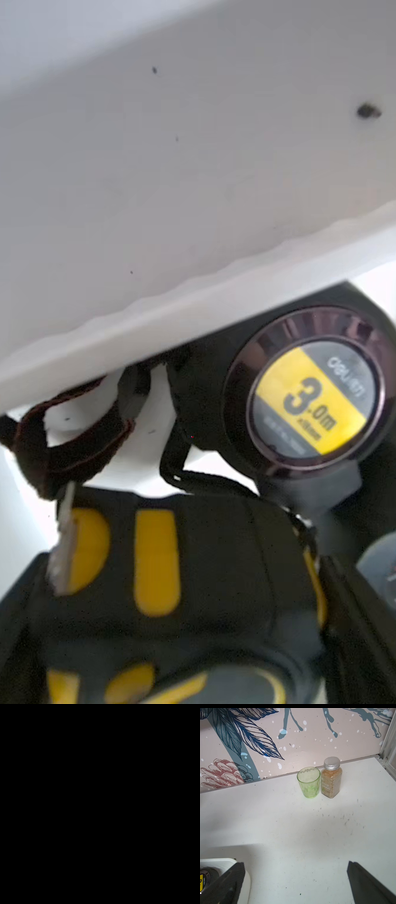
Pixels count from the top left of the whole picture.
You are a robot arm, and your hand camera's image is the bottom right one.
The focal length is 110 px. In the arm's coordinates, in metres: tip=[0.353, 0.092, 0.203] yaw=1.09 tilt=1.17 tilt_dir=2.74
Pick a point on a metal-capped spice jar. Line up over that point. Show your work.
Metal-capped spice jar: pixel (331, 777)
Going straight down, the gripper lands at: (311, 889)
Gap right in the image ≈ 0.081 m
Gap up in the image ≈ 0.233 m
Image right, in the arm's axes = (cos(yaw), sin(yaw)) = (cos(1.09), sin(1.09)) = (0.462, 0.887)
Image up, in the arm's axes = (-sin(yaw), cos(yaw)) = (-0.887, 0.462)
Move = gap right × image right + gap up × image up = 0.081 × (0.462, 0.887) + 0.233 × (-0.887, 0.462) = (-0.169, 0.179) m
New position = tip + move = (0.353, 0.092) + (-0.169, 0.179) = (0.184, 0.271) m
Length of the move = √((-0.169)² + 0.179²) = 0.246 m
Lined up before moving (within 0.02 m)? 0.246 ≥ 0.02, so no
